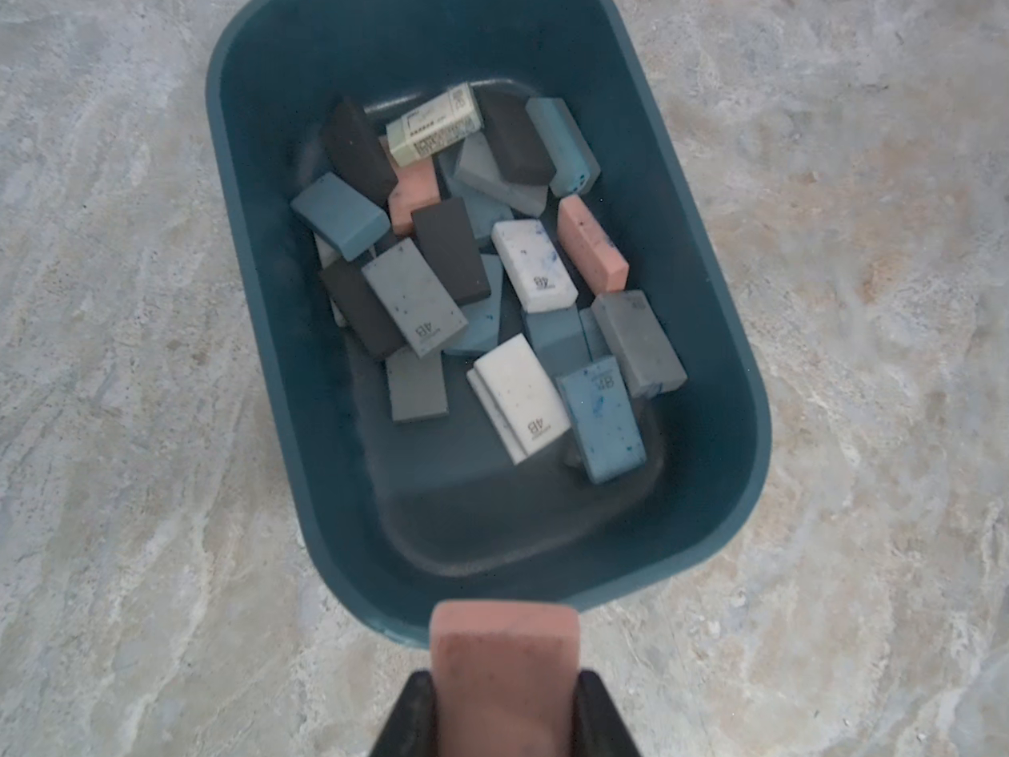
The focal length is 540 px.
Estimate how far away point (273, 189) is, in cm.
23.2
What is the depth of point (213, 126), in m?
0.20
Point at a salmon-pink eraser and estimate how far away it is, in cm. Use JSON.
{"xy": [418, 192], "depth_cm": 25.5}
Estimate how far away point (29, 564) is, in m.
0.23
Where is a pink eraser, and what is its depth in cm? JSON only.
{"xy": [583, 239], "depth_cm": 23.7}
